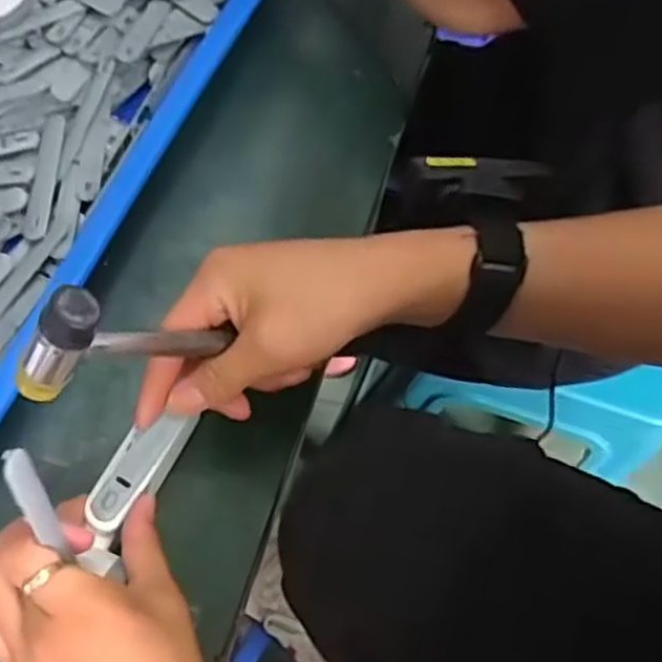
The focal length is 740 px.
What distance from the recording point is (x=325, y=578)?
0.40 m

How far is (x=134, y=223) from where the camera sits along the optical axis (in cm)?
49.1

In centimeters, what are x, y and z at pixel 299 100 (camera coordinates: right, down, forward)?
(-3.0, -15.2, 54.9)

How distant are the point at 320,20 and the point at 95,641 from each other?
1.422 ft

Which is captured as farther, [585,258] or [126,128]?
[126,128]

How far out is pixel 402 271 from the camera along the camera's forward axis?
382 mm

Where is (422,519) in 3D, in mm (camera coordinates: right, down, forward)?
(47, 108, 420)

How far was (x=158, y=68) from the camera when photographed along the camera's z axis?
0.53m

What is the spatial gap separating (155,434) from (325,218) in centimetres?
22.1

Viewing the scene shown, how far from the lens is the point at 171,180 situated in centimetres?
51.0

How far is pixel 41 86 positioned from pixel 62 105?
0.061 feet

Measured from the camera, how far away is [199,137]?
1.712 feet

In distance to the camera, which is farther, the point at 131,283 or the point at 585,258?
the point at 131,283

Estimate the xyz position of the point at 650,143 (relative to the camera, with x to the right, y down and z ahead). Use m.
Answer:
(0.196, -0.113, 0.568)

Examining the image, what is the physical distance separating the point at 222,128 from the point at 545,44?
202 millimetres

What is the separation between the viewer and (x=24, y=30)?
516 millimetres

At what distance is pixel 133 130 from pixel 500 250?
254 mm

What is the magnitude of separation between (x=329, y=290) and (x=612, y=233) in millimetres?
140

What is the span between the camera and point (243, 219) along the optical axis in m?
0.52

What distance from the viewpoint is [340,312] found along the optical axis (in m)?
0.38
